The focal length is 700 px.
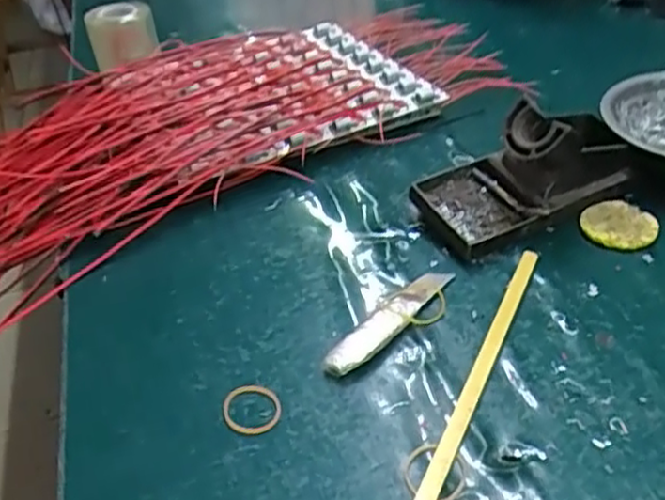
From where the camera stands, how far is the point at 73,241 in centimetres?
47.7

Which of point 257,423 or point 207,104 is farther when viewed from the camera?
point 207,104

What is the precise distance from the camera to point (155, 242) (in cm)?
49.5

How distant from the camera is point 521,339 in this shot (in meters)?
0.40

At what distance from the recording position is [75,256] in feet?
1.58

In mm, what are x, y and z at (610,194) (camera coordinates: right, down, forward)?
(193, -39, 489)

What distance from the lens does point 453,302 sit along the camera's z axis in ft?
1.40

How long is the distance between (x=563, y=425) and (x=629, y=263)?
0.459ft

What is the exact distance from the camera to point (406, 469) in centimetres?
33.7

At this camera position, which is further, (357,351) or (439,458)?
(357,351)

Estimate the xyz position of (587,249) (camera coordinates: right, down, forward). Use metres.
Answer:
(0.166, 0.000, 0.457)

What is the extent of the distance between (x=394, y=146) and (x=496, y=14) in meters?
0.40

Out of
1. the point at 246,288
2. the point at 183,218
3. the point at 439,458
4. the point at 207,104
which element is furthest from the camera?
the point at 207,104

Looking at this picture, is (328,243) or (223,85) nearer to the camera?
(328,243)

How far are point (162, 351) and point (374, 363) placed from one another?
124 millimetres

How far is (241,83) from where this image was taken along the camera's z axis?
0.61m

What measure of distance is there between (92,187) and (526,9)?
1.929 ft

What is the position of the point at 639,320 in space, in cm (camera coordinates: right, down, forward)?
(17.6, 4.1, 40.3)

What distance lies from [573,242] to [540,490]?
191mm

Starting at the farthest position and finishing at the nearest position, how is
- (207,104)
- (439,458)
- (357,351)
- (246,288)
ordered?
(207,104), (246,288), (357,351), (439,458)

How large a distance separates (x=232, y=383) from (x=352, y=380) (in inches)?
2.62

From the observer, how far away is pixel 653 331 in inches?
15.61

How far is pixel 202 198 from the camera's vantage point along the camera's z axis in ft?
1.68
